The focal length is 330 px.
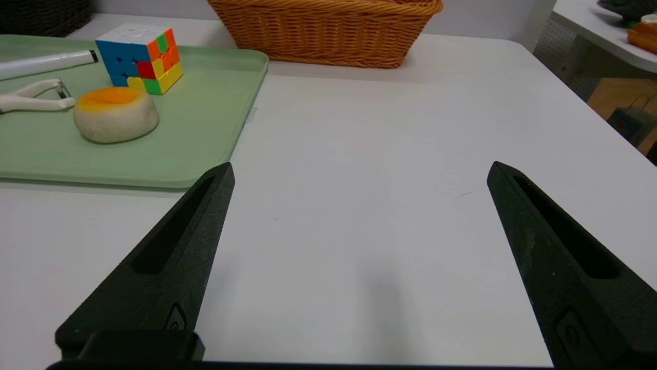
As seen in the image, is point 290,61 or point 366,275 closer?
point 366,275

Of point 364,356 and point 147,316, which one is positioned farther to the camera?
point 364,356

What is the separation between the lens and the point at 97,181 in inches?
9.89

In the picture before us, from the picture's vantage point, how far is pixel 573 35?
836 millimetres

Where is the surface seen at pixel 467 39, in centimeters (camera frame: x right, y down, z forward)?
(23.0, -24.8, 55.8)

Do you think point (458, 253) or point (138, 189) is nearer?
point (458, 253)

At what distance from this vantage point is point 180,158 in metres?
0.281

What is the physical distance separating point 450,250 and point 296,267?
10.6cm

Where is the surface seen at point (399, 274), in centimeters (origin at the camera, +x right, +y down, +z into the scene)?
(4.3, 5.6, 21.2)

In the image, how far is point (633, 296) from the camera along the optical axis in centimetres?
6.7

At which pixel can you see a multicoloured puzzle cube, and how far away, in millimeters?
(139, 57), 334 millimeters

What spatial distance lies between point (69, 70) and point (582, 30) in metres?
0.878

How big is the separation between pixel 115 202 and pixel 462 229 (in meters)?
0.255

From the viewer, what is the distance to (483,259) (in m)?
0.223

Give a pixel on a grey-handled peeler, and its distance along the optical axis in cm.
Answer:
(33, 96), 33.6 cm

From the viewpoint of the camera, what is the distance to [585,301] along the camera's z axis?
69 mm

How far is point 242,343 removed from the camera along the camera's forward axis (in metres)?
0.176

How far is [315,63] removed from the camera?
44.7 centimetres

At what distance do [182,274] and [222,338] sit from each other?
11.8cm
